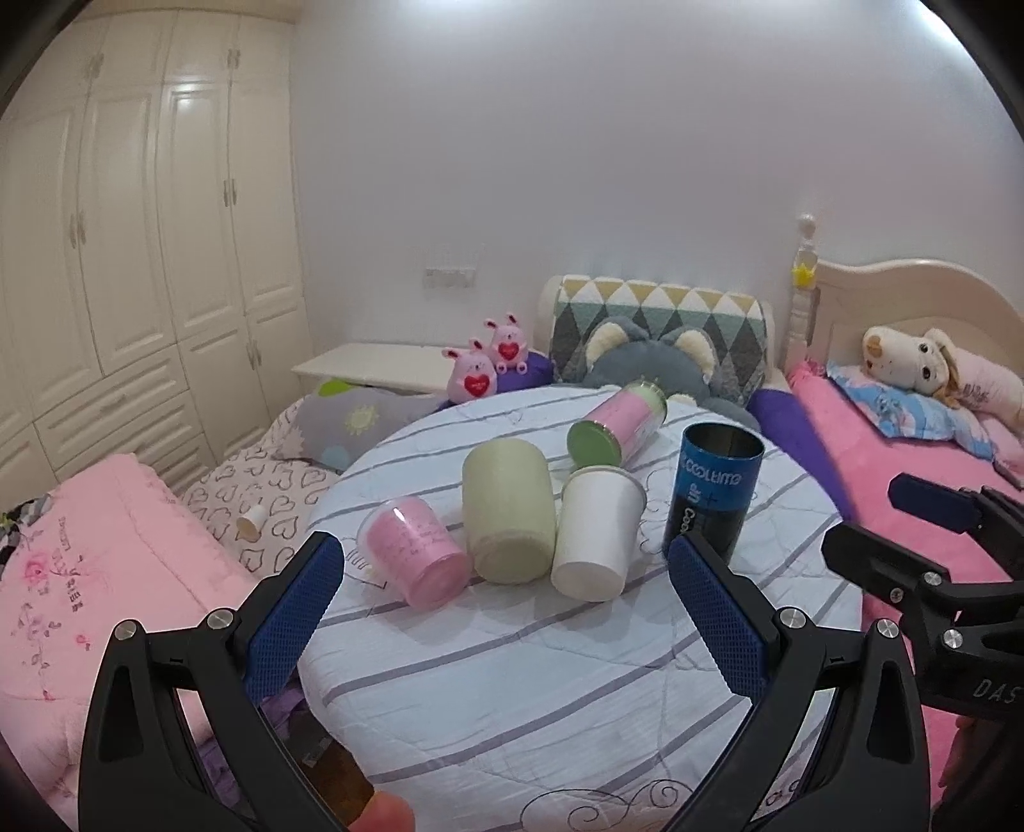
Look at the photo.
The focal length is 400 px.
the pale green cup located at (506, 480) measured width: 7.0 cm
range to the white cup located at (602, 501): 28.0 cm
closest to lens, the grey cat plush located at (680, 362) or the small pink cup located at (403, 538): the small pink cup
